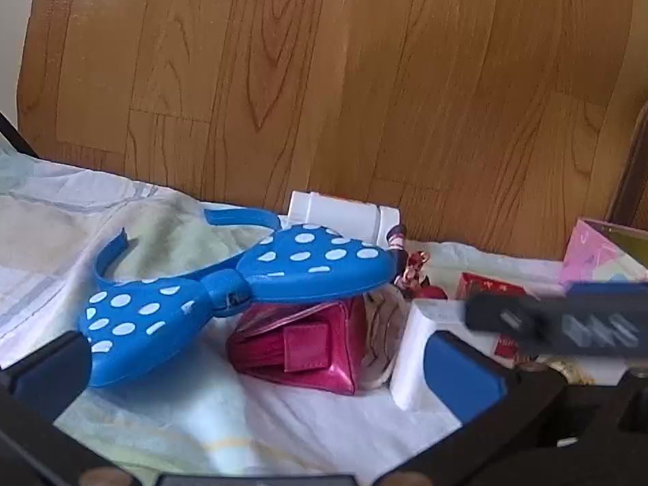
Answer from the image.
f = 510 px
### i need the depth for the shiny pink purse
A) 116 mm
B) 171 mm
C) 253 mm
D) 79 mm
C) 253 mm

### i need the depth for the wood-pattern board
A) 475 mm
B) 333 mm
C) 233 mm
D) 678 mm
A) 475 mm

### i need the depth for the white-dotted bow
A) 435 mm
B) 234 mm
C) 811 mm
B) 234 mm

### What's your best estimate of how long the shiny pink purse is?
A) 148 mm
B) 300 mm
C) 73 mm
C) 73 mm

